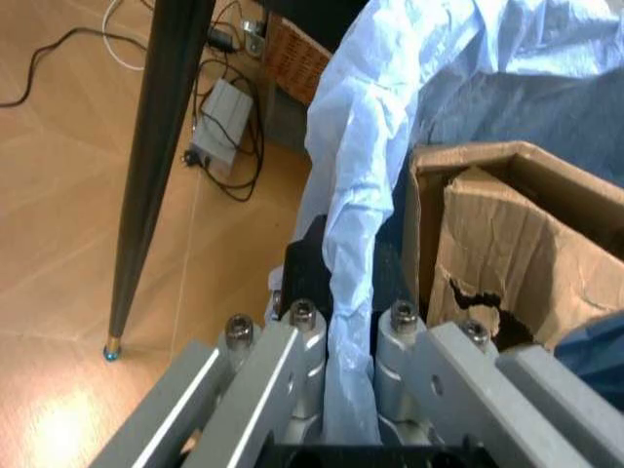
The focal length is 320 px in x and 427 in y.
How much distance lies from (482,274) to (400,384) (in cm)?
8.3

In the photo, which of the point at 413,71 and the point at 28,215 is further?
the point at 28,215

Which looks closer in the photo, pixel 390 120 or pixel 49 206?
pixel 390 120

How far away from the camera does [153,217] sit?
0.433 metres

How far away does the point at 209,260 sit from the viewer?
0.882 metres

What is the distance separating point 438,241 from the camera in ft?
0.527

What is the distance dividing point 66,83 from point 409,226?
107.5 centimetres

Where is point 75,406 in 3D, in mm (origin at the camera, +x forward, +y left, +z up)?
(642, 485, -262)

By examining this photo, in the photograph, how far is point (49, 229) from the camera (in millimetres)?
735

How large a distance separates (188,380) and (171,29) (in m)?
0.271

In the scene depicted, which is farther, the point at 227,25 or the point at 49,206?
the point at 227,25

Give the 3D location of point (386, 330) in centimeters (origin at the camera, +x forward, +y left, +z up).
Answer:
(8.9, -2.1, -2.0)

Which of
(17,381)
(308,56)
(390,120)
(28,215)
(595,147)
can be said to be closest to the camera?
(390,120)

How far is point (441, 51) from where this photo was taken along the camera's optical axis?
11.7 centimetres

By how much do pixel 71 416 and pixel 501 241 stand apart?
80.3 centimetres

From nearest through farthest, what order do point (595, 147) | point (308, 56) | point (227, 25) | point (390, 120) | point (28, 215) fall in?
point (390, 120) < point (595, 147) < point (28, 215) < point (308, 56) < point (227, 25)

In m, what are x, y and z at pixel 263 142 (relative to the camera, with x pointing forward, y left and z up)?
(1.125, 0.169, 0.249)

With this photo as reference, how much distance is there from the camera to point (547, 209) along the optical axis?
5.30 inches

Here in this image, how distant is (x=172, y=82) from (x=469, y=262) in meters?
0.291

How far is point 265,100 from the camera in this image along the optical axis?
1.191 m

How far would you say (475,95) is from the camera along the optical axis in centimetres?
14.9

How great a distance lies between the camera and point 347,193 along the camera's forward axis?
0.286 ft

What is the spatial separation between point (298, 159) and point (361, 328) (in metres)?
1.108
